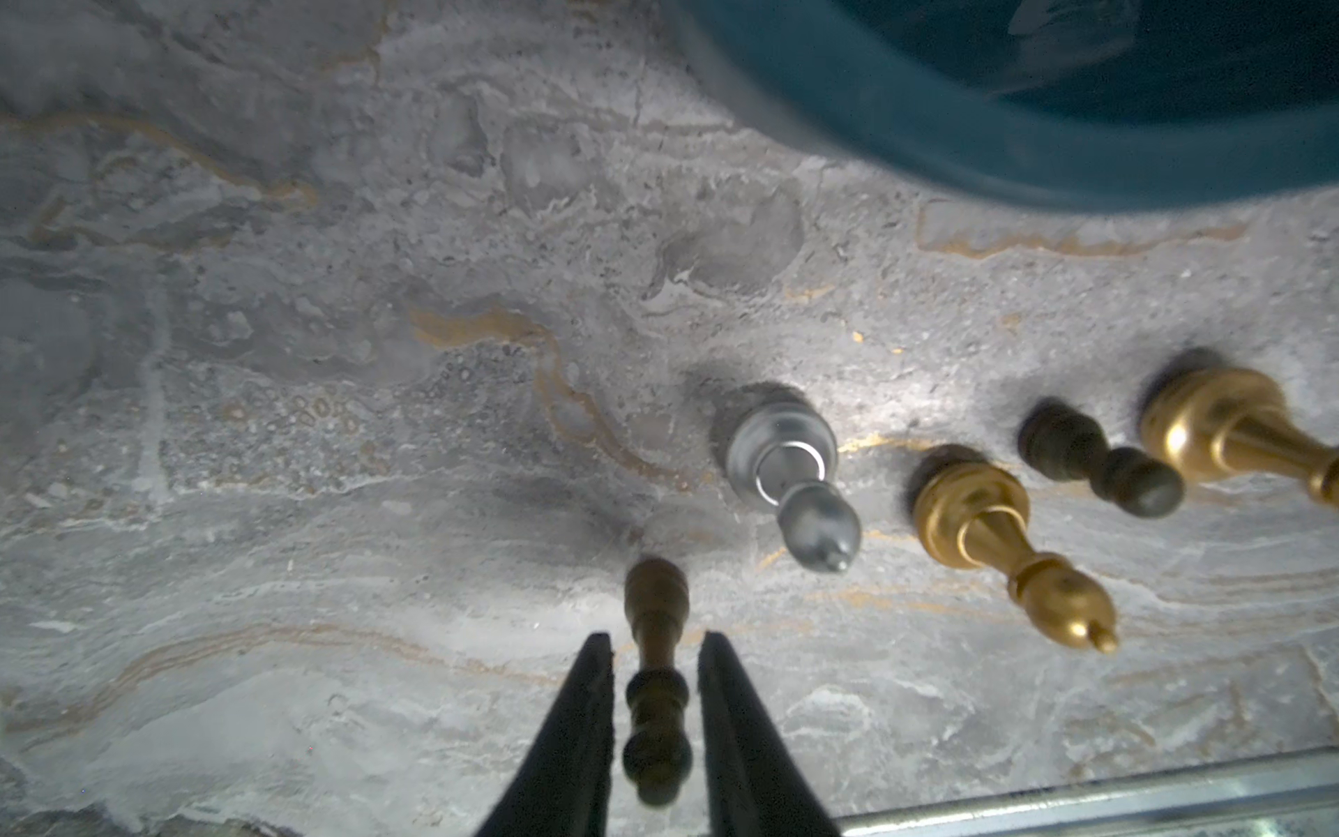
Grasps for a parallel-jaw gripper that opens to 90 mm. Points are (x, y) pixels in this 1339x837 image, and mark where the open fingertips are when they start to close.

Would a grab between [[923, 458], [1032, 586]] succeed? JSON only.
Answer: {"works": true}

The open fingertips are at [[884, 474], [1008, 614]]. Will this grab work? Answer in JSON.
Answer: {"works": true}

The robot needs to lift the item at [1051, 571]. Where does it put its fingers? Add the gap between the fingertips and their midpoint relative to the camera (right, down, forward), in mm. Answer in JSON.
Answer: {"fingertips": [[900, 438], [1019, 624]], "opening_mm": 58, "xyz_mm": [69, 30, 107]}

